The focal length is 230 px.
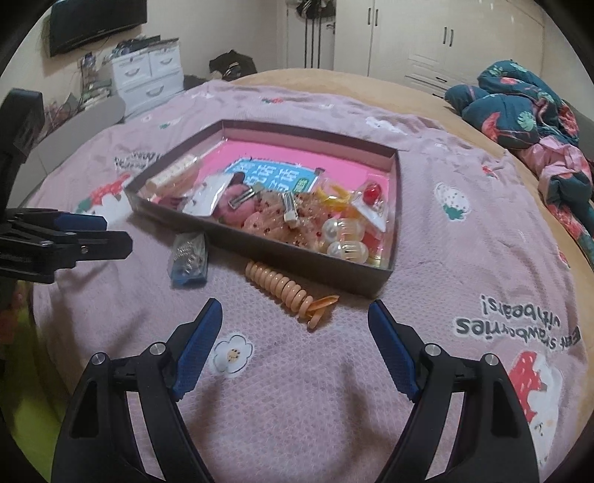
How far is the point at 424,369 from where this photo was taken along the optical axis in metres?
0.064

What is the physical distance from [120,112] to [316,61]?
2.657 m

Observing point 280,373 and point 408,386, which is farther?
point 280,373

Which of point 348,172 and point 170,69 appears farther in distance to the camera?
point 170,69

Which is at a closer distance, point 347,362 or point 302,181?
point 347,362

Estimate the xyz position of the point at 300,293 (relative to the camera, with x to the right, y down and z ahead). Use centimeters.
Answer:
(0.4, 3.6, 16.5)

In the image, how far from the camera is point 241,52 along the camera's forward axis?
1.900 metres

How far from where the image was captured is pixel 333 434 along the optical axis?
10.5cm

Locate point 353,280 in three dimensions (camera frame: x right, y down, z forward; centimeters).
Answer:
(4.5, 2.8, 17.1)

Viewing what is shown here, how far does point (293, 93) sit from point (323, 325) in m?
0.638

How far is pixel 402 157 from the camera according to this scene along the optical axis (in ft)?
1.078

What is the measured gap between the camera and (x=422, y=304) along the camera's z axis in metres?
0.169

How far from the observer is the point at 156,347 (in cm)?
6.8

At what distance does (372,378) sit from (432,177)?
286 millimetres

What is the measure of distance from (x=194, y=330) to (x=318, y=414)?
0.097m

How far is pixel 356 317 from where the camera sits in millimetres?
167

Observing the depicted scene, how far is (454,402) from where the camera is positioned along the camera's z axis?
10.5 cm
